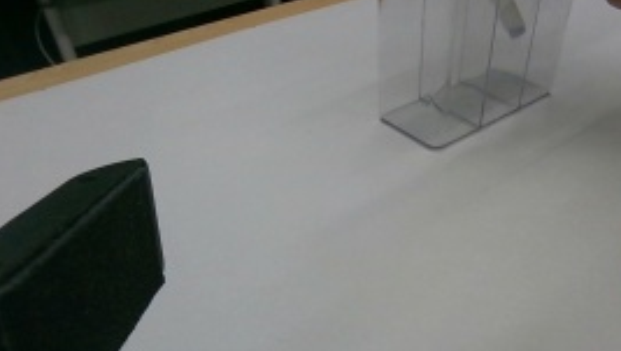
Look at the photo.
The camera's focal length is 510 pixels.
Q: Compute the depth of the spot at pixel [387, 228] in camera coordinates.
[A] 566 millimetres [B] 270 millimetres
A: B
Q: Which would the camera see as farther away: the spot at pixel [598, 254] or the spot at pixel [466, 166]?
[A] the spot at pixel [598, 254] [B] the spot at pixel [466, 166]
A: B
Q: Is the spot at pixel [491, 159] nearer than 100 millimetres to the camera or not?
[A] No [B] Yes
A: A
Q: depth from camera for the spot at pixel [229, 314]
[A] 543 millimetres [B] 356 millimetres [C] 234 millimetres
A: C
